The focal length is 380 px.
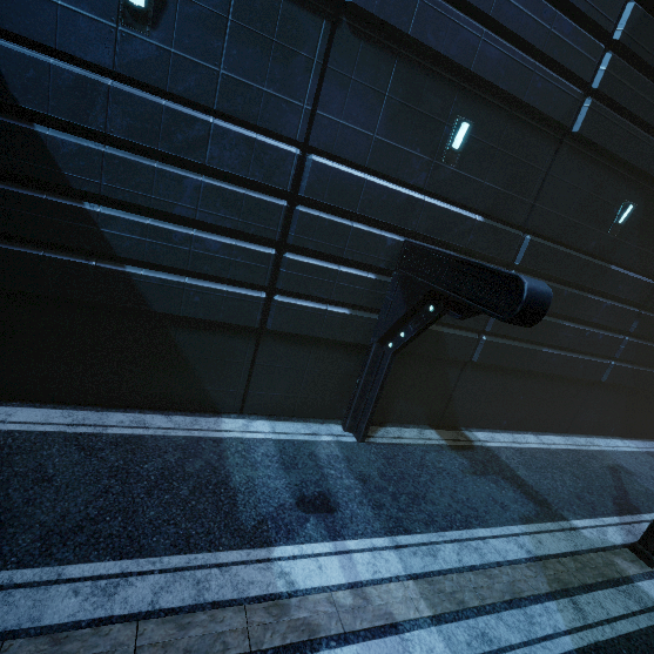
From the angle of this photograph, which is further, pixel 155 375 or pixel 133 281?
pixel 155 375

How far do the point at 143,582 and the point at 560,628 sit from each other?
634cm

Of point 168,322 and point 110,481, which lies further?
point 168,322

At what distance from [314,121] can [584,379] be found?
39.0 ft

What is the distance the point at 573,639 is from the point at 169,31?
11408 millimetres

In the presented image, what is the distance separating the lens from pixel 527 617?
5792 millimetres

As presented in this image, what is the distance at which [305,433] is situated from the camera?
29.5 ft

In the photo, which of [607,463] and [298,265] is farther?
[607,463]

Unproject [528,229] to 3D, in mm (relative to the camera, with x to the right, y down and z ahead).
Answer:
(5307, -2539, 9904)

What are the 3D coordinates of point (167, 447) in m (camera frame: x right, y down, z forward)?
(-3.08, 2.35, 7.22)

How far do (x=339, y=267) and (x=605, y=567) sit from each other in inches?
324

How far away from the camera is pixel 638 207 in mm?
10686

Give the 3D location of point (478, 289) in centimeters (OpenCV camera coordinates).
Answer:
(250, -61, 619)

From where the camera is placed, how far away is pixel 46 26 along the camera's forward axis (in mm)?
5650

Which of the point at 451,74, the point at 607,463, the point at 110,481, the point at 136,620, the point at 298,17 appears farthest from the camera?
the point at 607,463

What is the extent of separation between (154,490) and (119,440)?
4.82 feet

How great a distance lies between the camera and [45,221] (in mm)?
6259

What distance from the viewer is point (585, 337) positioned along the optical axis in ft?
38.3

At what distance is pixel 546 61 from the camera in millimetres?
8124

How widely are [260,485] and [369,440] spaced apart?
3.45m

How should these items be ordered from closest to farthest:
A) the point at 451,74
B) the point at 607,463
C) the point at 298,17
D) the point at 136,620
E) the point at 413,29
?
the point at 136,620
the point at 298,17
the point at 413,29
the point at 451,74
the point at 607,463

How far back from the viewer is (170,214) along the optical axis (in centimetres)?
683

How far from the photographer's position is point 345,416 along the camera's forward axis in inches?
376
